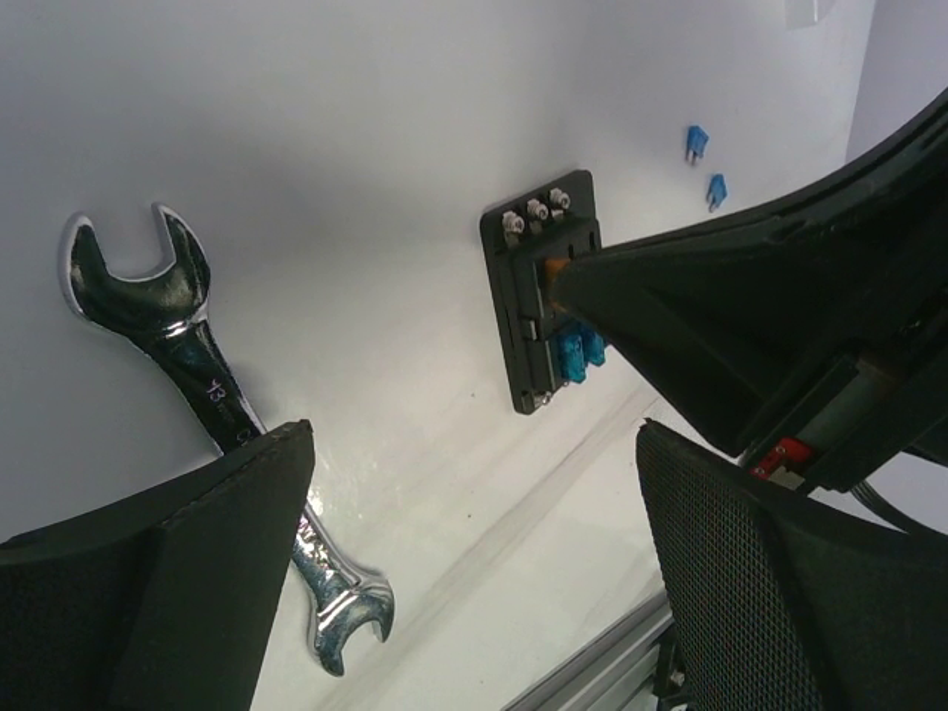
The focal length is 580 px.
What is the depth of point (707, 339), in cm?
16.9
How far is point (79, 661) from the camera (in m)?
0.066
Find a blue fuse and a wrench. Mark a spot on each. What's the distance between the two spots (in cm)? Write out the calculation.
Blue fuse: pixel (568, 341), depth ~ 22.6 cm
Wrench: pixel (159, 310), depth ~ 12.9 cm
Offset in the image plane ~ 10.7 cm
Depth offset = 22.6 - 12.9 = 9.7 cm
Straight-line distance = sqrt(offset in the image plane**2 + depth offset**2) = sqrt(10.7**2 + 9.7**2) = 14.4 cm
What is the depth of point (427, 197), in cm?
18.7
